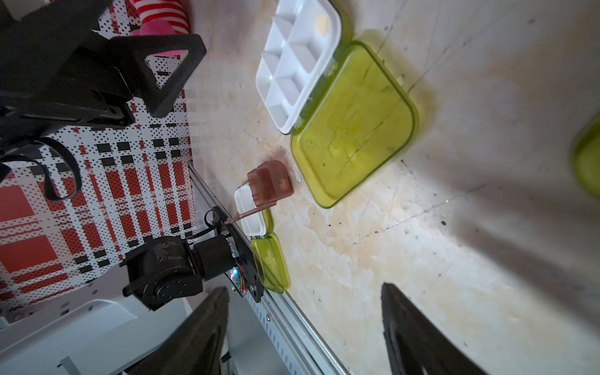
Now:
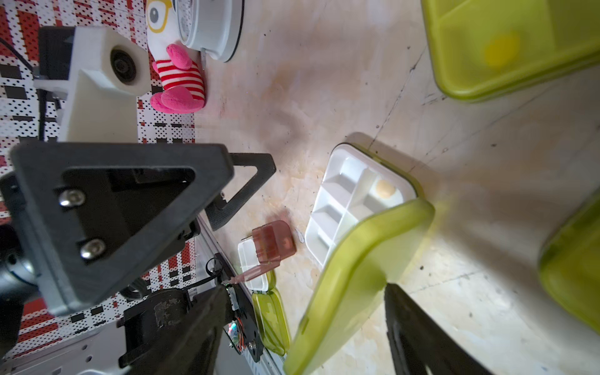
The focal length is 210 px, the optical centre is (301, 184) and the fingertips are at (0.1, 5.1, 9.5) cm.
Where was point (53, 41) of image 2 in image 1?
out of view
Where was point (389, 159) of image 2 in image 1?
[396, 71]
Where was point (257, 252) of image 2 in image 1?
[254, 196]
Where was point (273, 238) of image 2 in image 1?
[269, 180]
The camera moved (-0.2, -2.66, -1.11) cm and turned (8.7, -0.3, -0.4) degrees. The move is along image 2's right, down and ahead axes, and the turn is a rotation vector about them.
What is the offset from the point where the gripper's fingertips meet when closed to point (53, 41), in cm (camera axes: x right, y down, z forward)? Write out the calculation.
In image 1: out of view, so can't triangulate
Depth ≈ 11.9 cm
Right of the camera ≈ -14.1 cm
Down from the camera ≈ -7.5 cm
Offset = (right, down, depth) - fingertips = (-14.1, -7.5, 11.9) - (0.1, 5.1, 9.5) = (-14.2, -12.6, 2.4) cm
Between the fingers? no
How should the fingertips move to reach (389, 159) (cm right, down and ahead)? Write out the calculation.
In image 1: (396, 71)
Lens distortion: small, but non-square pixels can throw off triangulation
Depth ≈ 13.6 cm
Right of the camera = (x - centre x) × depth / focal length = (389 - 301) × 13.6 / 210 = 5.7 cm
Down from the camera = (y - centre y) × depth / focal length = (159 - 184) × 13.6 / 210 = -1.6 cm
Offset = (right, down, depth) - fingertips = (5.7, -1.6, 13.6) - (0.1, 5.1, 9.5) = (5.6, -6.7, 4.1) cm
Between the fingers? no
